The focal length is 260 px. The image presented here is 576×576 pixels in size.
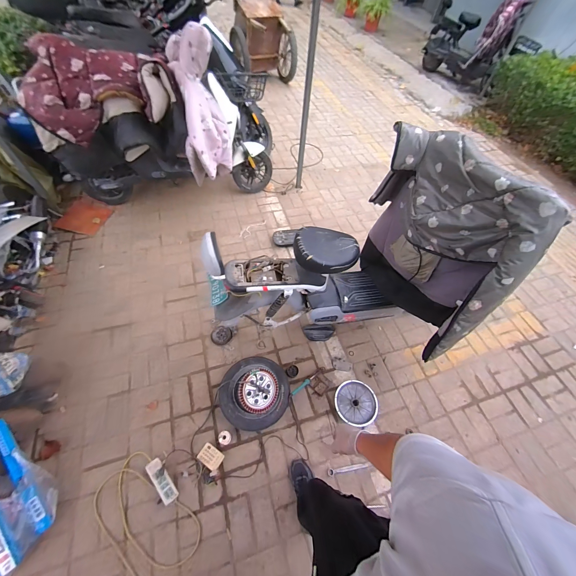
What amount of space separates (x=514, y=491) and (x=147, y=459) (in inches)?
54.81

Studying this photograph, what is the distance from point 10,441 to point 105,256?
1077mm

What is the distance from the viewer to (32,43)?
57.35 inches

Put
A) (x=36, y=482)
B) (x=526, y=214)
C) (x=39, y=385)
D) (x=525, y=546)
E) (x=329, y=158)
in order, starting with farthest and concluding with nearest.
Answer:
(x=329, y=158)
(x=39, y=385)
(x=36, y=482)
(x=526, y=214)
(x=525, y=546)

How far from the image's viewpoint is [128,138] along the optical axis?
1.572 meters

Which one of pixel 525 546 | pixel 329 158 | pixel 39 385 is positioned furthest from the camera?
pixel 329 158

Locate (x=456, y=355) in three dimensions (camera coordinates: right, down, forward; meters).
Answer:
(0.933, 0.373, 1.450)

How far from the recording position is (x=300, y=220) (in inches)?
80.35

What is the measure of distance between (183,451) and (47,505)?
0.511 meters

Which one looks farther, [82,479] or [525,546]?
[82,479]

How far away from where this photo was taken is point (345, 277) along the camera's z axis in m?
1.393

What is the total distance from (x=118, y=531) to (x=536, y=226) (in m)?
1.815

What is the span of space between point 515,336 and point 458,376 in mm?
465

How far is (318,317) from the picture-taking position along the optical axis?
1297mm

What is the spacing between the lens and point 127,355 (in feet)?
4.584

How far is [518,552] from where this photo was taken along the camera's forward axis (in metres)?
0.149

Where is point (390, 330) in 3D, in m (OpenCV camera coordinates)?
(0.620, 0.255, 1.580)

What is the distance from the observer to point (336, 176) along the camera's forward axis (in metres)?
2.366

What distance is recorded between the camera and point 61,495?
1.080m

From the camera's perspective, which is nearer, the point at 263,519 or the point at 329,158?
the point at 263,519

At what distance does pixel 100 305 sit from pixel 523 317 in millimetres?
2541

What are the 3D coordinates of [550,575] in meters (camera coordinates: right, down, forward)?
(0.140, 0.153, 0.139)

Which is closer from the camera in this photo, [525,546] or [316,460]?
[525,546]
